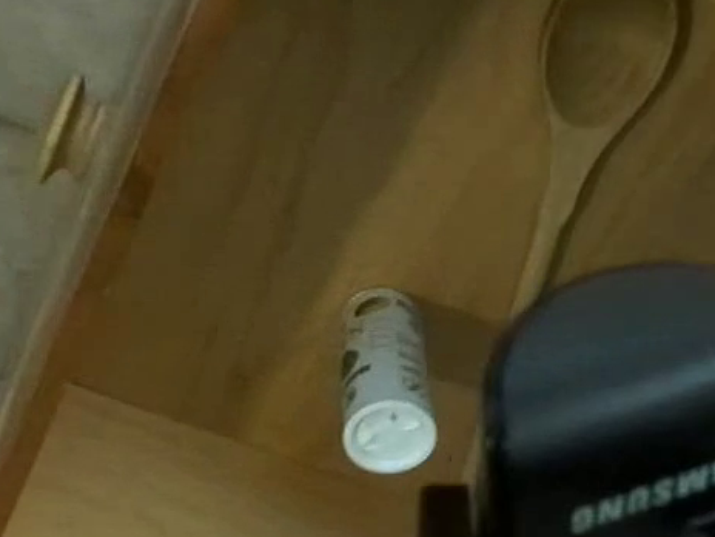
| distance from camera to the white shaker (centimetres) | 50.1 |
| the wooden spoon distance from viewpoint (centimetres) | 48.1 |
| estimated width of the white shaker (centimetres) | 4.0 |
